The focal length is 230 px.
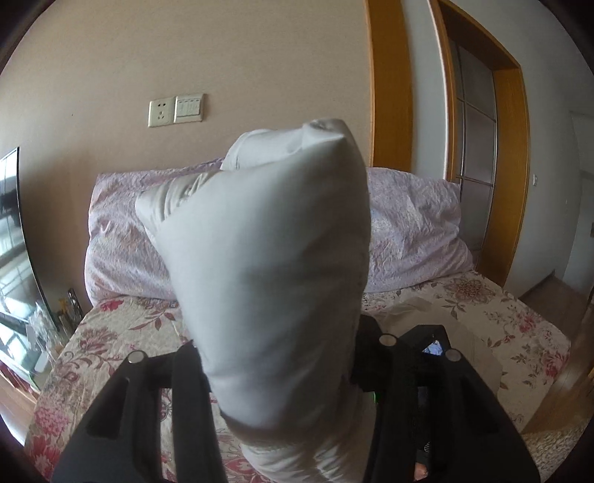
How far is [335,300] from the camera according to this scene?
2.48 inches

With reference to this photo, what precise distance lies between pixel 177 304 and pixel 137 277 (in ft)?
0.386

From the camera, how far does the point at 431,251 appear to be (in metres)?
0.568

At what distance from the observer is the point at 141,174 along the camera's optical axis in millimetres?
481

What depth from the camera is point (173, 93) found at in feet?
1.577

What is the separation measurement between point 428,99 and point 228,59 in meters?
0.701

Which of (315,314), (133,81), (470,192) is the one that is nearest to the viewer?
(315,314)

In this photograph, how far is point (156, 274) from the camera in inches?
16.99

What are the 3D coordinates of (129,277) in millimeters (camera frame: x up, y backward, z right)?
(-82, -424, -388)

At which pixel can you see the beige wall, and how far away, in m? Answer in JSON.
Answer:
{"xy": [223, 56], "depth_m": 0.470}

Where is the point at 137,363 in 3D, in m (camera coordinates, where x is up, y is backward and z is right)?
(-0.045, -0.061, -0.059)

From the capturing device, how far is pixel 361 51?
526 millimetres

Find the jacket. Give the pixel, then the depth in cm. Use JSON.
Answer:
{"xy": [275, 260], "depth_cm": 5.6}

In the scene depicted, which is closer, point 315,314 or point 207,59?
point 315,314

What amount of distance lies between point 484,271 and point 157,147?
2111mm

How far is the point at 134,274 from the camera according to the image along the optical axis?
42.7cm

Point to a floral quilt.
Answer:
[512, 327]

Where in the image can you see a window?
(11,242)

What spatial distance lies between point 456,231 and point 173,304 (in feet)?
2.835

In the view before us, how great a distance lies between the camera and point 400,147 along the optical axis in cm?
65.3

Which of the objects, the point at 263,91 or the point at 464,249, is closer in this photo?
the point at 263,91
